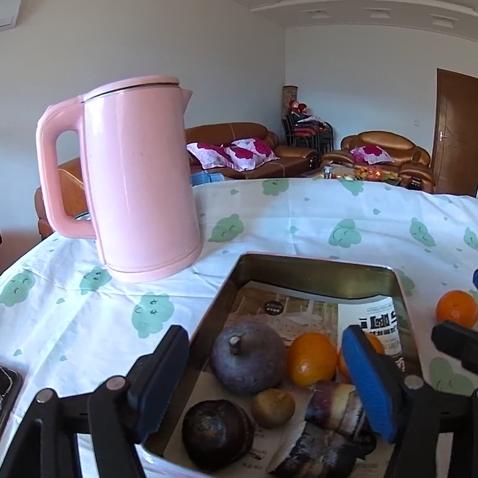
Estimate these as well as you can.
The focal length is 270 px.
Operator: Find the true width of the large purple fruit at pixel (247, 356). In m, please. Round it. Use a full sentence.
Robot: Edge to edge, the large purple fruit at pixel (247, 356) spans 0.05 m.
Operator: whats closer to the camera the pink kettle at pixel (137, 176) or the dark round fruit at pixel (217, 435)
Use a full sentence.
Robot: Of the pink kettle at pixel (137, 176) and the dark round fruit at pixel (217, 435), the shallower in depth is the dark round fruit.
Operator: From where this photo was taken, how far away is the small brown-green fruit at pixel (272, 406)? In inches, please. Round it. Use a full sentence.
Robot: The small brown-green fruit at pixel (272, 406) sits 6 in from the camera.
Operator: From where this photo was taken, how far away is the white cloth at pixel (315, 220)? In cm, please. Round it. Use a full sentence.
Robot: The camera sees the white cloth at pixel (315, 220) at a depth of 40 cm.
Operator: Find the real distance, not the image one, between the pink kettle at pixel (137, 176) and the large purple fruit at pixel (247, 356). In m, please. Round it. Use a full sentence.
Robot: The estimated distance from the large purple fruit at pixel (247, 356) to the pink kettle at pixel (137, 176) is 0.21 m.
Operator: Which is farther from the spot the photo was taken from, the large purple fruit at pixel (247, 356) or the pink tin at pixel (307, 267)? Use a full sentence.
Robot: In terms of distance to the camera, between the large purple fruit at pixel (247, 356) and the pink tin at pixel (307, 267) the larger belongs to the pink tin.
